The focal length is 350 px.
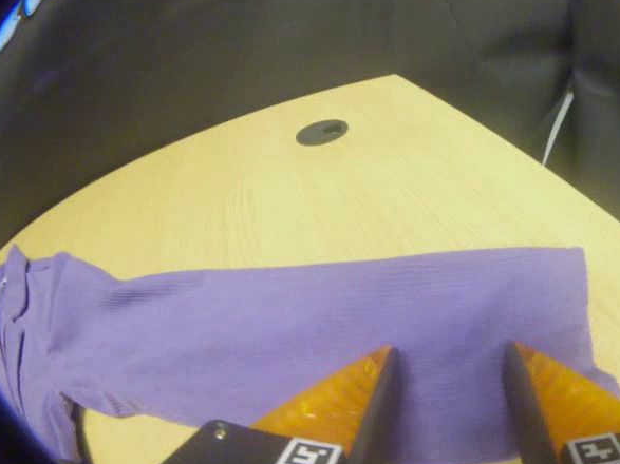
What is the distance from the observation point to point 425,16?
1.141 feet

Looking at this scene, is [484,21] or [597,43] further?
[484,21]

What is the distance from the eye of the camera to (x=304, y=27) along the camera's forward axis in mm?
351

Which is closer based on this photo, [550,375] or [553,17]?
[550,375]

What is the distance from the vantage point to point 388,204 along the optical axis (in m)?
0.20

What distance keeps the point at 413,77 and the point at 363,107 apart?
0.16 m

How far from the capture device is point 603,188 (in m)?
0.34

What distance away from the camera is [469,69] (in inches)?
15.67

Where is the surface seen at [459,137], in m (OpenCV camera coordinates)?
(0.112, -0.084, 0.233)

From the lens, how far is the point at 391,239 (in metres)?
0.17

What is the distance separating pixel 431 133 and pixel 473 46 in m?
0.28

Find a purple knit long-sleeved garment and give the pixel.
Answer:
(247,340)

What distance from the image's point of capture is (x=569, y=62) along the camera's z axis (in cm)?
33.9

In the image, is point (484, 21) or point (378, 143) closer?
point (378, 143)

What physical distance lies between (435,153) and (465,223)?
81 mm

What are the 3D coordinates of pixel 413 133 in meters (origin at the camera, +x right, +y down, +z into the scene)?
(0.079, -0.090, 0.252)

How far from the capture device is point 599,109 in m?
0.30

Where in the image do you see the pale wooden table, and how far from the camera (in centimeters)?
(362, 192), 21.2 centimeters

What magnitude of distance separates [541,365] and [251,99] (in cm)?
43.9
